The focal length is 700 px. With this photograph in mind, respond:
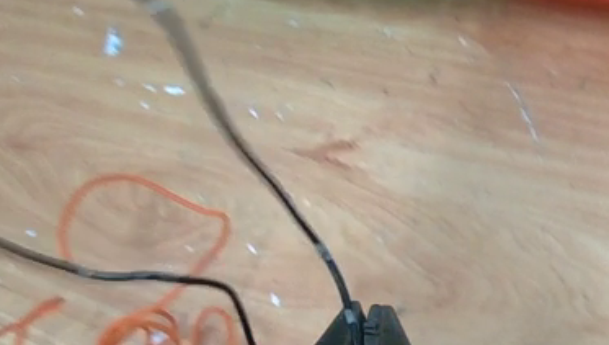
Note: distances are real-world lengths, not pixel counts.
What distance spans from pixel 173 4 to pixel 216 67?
0.136ft

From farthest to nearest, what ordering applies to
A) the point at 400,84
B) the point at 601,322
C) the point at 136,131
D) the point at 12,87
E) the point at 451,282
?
the point at 12,87, the point at 136,131, the point at 400,84, the point at 451,282, the point at 601,322

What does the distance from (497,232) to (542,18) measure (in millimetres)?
82

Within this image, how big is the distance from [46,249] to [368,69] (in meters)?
0.141

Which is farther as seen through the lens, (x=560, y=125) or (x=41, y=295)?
(x=41, y=295)

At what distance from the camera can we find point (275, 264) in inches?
9.68

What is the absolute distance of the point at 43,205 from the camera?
29.2 cm

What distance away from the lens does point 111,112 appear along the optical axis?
0.983ft

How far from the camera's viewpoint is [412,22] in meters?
0.267

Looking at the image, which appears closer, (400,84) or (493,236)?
(493,236)

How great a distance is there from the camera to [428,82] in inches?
10.00

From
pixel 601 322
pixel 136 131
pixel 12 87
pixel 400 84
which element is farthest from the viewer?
pixel 12 87

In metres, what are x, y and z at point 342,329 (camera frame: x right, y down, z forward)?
(0.007, 0.028, 0.125)

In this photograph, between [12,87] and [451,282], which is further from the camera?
[12,87]

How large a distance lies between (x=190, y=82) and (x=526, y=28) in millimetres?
132

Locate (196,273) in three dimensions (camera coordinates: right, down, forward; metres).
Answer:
(-0.037, 0.036, 0.255)

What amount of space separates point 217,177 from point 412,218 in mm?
77

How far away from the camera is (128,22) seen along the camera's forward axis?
1.040 feet

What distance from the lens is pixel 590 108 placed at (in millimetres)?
228

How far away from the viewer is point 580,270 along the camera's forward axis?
0.208 m

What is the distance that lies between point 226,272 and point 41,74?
13.3cm

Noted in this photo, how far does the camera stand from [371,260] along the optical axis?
0.234 m

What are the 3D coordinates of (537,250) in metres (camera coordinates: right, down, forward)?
(0.075, 0.025, 0.215)
